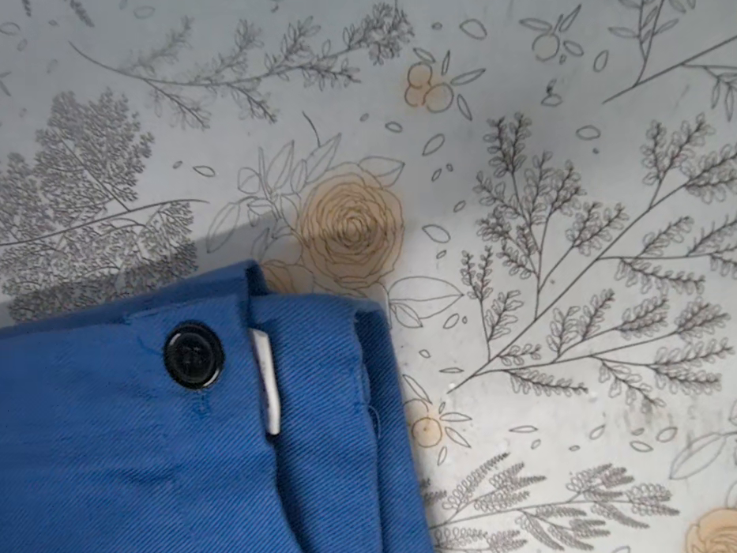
Which of point (618, 65) and point (171, 191) is at the greater distance from the camera?
Point (171, 191) is the more distant one.
From the camera, how far is point (355, 302)? (Unit: centimeters) Round it.
Looks like 19 centimeters.
Now find how far point (550, 241) is from point (355, 302). (Unit: centimeters) Round it.
Best guess: 7 centimeters.
Along the viewing direction, how far away is point (521, 517)? (Unit: centimeters) Round it.
Around 18 centimeters.
What is the Euclidean distance between point (464, 92) and point (618, 65)? (Unit: centimeters) Round it.
About 5 centimeters.
Quick one: depth of point (298, 465)? (Unit: centimeters) Round it.
It's about 20 centimeters away.
